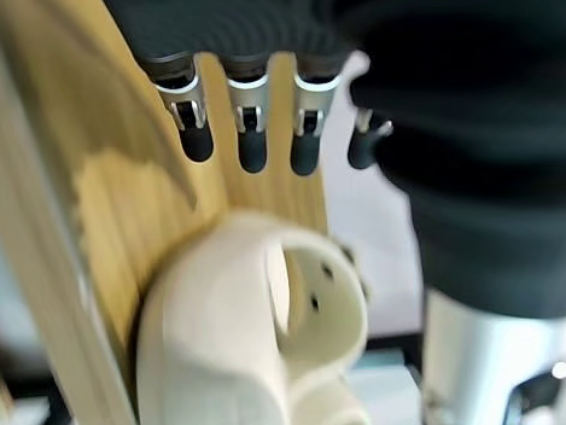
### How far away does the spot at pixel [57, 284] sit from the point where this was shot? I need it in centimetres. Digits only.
11.4

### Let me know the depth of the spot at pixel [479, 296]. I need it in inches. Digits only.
2.3

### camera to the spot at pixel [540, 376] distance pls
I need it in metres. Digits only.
0.060

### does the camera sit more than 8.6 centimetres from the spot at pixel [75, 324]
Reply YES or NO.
YES

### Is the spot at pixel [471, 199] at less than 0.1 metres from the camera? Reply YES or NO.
YES

